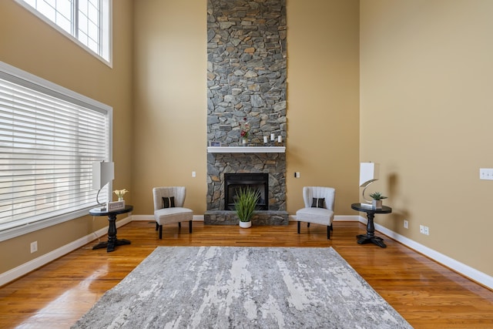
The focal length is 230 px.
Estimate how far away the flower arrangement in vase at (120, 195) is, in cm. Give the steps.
Endpoints: (113, 192), (128, 192)
Real size ≈ 24.9 cm
Apparent size = 128 - 113 = 15 px
Depth = focal length * real size / apparent size = 230 * 24.9 / 15 = 381.8 cm
